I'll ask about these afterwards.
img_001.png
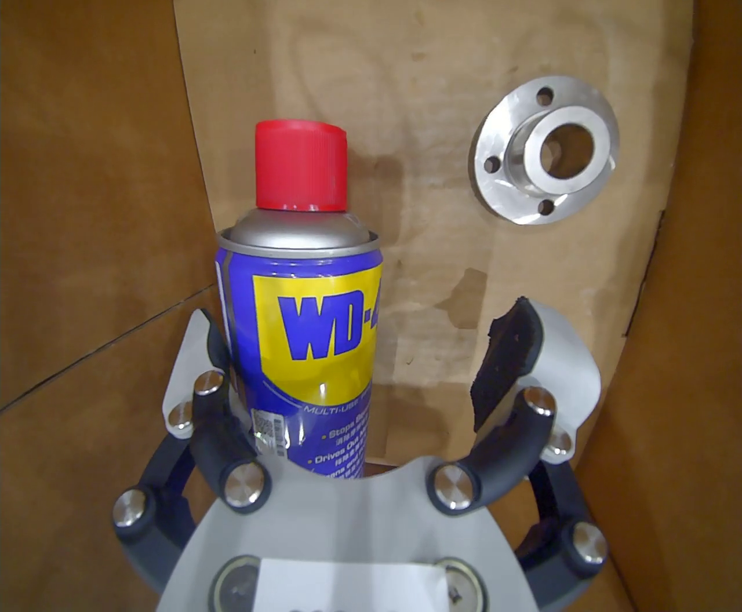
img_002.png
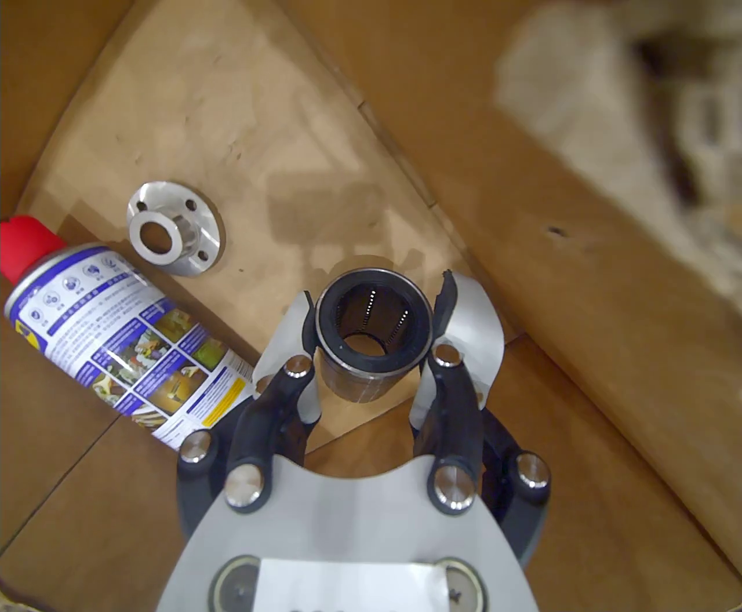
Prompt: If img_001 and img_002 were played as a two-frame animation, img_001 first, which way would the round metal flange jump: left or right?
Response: left

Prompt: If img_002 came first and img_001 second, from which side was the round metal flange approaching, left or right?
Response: left

